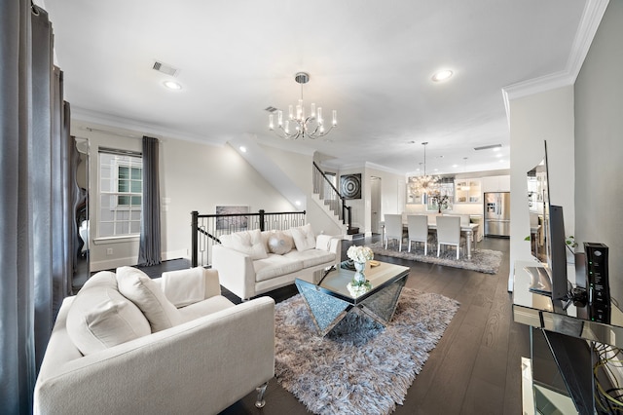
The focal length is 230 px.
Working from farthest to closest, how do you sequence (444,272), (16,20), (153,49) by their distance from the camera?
1. (444,272)
2. (153,49)
3. (16,20)

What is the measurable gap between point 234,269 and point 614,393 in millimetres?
3192

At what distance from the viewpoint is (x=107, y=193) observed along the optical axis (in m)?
4.29

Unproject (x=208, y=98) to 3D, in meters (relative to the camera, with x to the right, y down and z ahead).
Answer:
(-1.51, -1.60, 3.43)

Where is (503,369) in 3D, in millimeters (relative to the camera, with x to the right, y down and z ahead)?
(1414, 1192, 1711)

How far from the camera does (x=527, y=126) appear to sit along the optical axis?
3004 mm

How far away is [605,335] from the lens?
87cm

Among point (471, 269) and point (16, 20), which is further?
point (471, 269)

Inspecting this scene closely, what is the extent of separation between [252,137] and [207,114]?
118 cm

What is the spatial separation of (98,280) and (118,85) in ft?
9.54

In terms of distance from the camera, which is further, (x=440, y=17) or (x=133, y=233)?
(x=133, y=233)

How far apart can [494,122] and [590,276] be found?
13.2ft

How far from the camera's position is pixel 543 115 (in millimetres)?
2891

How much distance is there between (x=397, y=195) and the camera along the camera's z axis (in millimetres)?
10008

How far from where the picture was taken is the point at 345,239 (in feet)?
24.2

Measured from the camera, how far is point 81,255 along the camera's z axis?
10.4 ft

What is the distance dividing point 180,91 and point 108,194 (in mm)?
2631

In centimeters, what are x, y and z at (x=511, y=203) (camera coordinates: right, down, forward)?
(269, -6, 312)

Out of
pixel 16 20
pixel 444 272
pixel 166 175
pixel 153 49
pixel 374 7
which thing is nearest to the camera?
pixel 16 20

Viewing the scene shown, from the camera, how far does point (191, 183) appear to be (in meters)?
5.21

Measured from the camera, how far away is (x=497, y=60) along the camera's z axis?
247cm

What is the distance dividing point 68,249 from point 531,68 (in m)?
5.59

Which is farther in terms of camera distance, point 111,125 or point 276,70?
point 111,125
